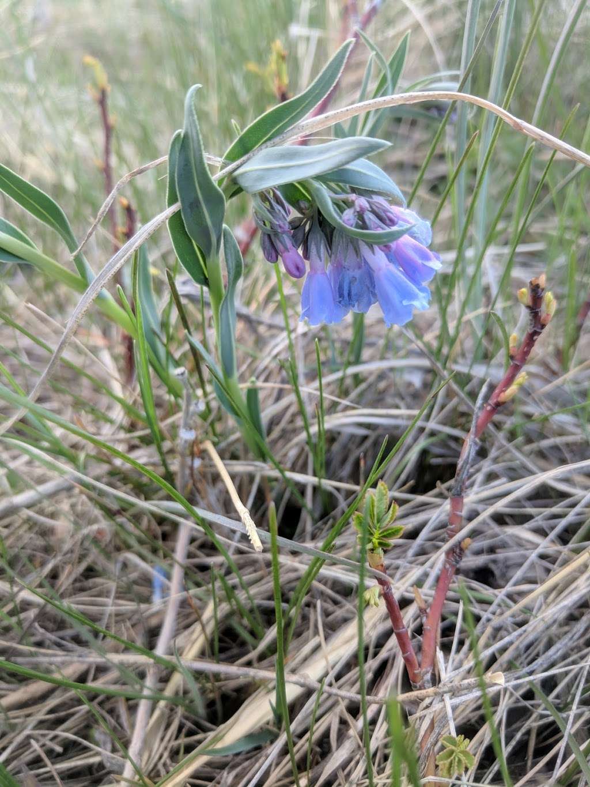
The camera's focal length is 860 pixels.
**Question:** Looking at this photo, what's the depth of the pale dried leaf sheath at x=234, y=496?
(A) 21.9 cm
(B) 11.1 cm
**Answer:** A

**Question:** How far off is the spot at pixel x=228, y=370 from the red-brown twig at x=468, y=457?
(A) 14.6 cm
(B) 7.5 cm
**Answer:** B

**Question:** whats closer to the camera the spot at pixel x=519, y=546 or the red-brown twig at x=468, y=457
(A) the spot at pixel x=519, y=546
(B) the red-brown twig at x=468, y=457
**Answer:** B

**Question:** Which one is farther, camera-wise: the spot at pixel x=486, y=566 or the spot at pixel x=384, y=279?
(A) the spot at pixel x=486, y=566
(B) the spot at pixel x=384, y=279
**Answer:** A

**Question:** Depth to the spot at pixel x=228, y=370, please.
(A) 24.7 cm
(B) 12.7 cm
**Answer:** A

**Question:** Now find how far the spot at pixel x=519, y=546 is from the pale dried leaf sheath at x=234, y=496.
(A) 8.7 cm
(B) 4.5 cm
**Answer:** A

